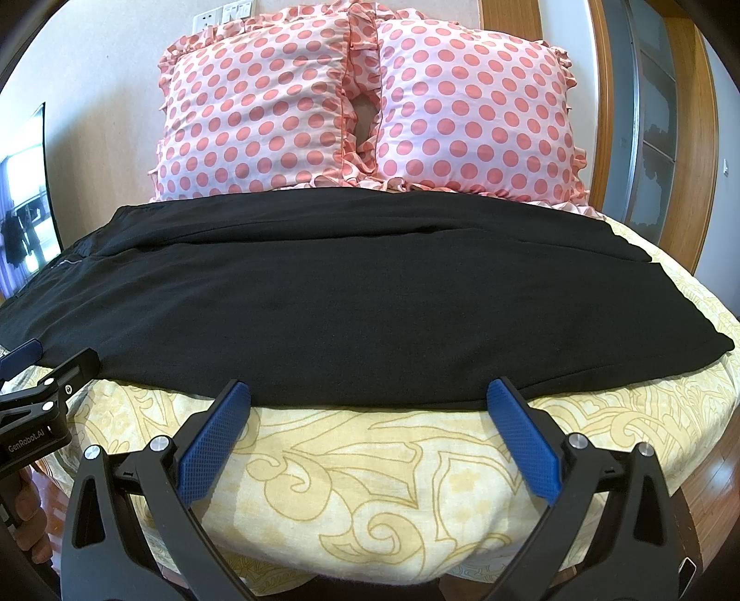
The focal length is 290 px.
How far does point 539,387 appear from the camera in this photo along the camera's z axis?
110 mm

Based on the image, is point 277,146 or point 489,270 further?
point 277,146

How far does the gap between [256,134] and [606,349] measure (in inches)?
21.57

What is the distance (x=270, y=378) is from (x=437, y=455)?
0.078 metres

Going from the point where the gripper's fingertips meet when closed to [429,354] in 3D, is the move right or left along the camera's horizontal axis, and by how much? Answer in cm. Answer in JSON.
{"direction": "right", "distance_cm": 2.7}

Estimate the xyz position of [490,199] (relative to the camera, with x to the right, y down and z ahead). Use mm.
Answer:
(162, -136, 342)

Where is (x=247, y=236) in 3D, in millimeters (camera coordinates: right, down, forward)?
(-120, -63, 259)

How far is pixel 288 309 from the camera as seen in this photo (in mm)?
163

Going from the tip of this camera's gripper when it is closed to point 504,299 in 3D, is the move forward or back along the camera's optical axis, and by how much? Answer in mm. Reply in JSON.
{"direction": "forward", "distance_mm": 36}

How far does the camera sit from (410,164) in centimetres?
42.6

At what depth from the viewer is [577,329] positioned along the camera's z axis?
0.139 m

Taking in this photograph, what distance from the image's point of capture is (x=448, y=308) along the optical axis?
16.0 centimetres

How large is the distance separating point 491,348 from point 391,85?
488 mm

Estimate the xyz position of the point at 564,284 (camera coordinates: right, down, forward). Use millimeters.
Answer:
(147, -12, 178)

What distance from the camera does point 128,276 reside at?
0.685ft

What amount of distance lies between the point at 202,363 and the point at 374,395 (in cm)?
8.8

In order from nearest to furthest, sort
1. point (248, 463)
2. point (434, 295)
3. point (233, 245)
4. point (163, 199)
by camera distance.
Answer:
point (248, 463)
point (434, 295)
point (233, 245)
point (163, 199)

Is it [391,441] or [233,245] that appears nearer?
[391,441]

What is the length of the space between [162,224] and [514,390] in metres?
0.413

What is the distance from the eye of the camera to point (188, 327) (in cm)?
14.8

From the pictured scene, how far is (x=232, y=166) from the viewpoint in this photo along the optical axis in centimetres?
42.9

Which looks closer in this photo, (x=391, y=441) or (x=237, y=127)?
(x=391, y=441)

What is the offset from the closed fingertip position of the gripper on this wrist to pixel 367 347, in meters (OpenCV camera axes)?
(-0.002, -0.014, 0.008)

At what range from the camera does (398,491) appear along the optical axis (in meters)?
0.081

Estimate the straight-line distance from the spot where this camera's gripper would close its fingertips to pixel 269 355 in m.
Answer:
0.051

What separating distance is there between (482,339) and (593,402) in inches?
2.79

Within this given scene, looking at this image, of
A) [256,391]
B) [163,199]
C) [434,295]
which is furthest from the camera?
[163,199]
